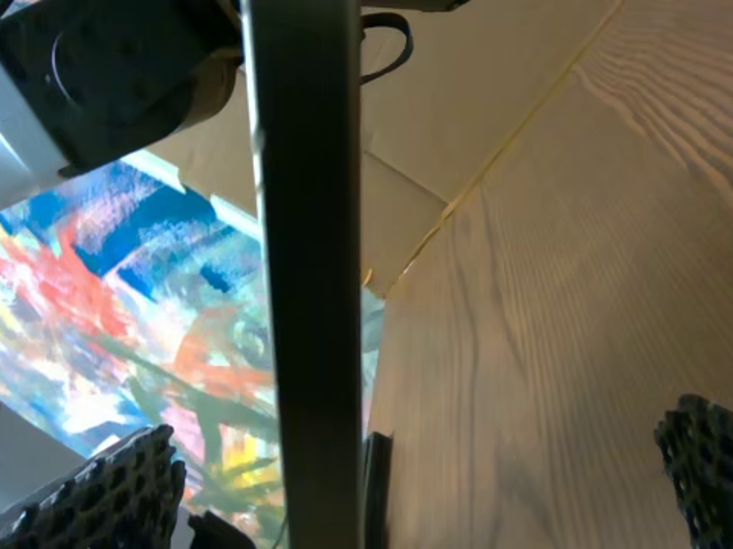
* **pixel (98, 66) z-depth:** 17.5 cm.
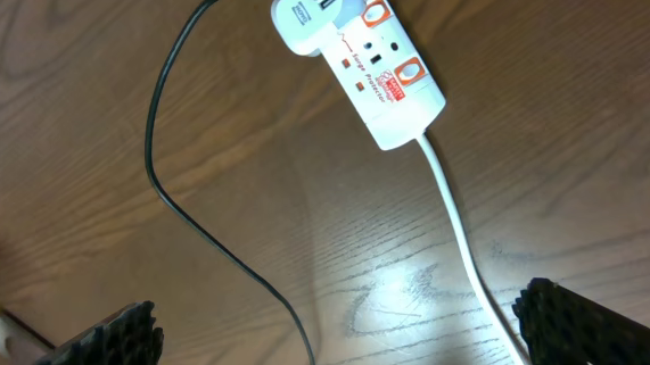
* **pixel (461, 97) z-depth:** 31.1 cm.
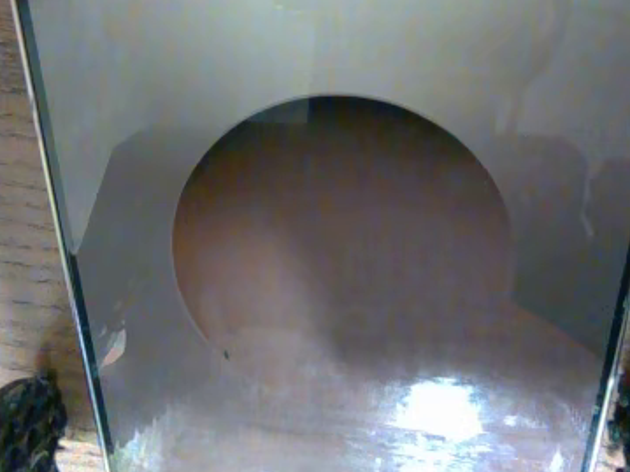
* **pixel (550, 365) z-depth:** 9.0 cm.
